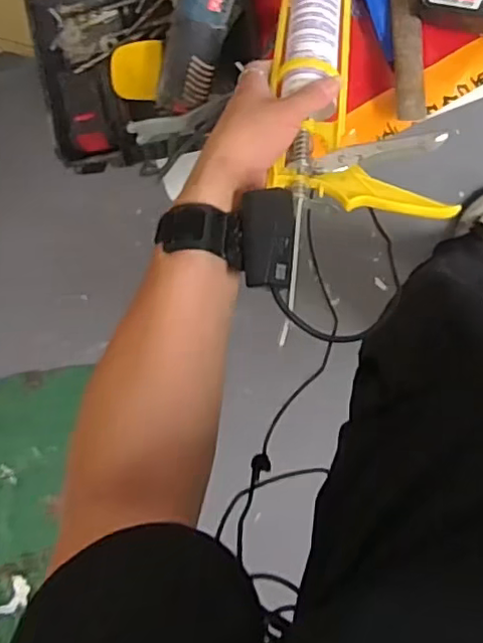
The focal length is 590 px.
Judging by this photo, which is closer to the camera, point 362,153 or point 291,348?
point 362,153

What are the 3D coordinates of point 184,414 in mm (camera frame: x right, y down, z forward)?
(-32, 56, 420)

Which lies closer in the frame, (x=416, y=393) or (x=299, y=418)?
(x=416, y=393)

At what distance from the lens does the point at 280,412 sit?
30.98 inches

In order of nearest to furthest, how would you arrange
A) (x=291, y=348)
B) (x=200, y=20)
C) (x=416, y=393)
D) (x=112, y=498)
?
(x=112, y=498)
(x=416, y=393)
(x=200, y=20)
(x=291, y=348)

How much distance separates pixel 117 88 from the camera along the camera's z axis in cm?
71.4

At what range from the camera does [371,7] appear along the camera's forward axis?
23.11 inches

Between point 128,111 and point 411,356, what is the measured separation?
44.8 cm

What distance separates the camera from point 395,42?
1.879 ft

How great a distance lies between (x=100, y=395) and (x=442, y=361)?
0.317m

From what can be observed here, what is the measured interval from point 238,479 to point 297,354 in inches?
6.28

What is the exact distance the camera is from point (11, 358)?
2.268 meters

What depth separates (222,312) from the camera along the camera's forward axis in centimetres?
44.1

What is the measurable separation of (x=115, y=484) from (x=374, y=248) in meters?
1.146

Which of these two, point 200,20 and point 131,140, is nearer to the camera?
point 200,20

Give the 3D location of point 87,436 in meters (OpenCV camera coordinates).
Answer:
(-0.089, 0.065, 0.413)

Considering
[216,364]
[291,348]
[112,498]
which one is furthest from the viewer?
[291,348]

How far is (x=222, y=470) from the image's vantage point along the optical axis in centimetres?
74.3

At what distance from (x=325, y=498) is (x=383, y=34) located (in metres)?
0.470

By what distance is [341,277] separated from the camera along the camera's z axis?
145.7cm

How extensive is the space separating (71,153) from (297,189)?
1.286 ft

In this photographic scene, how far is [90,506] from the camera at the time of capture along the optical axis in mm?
390

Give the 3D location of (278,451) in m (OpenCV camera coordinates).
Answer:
(0.054, 0.153, 0.785)
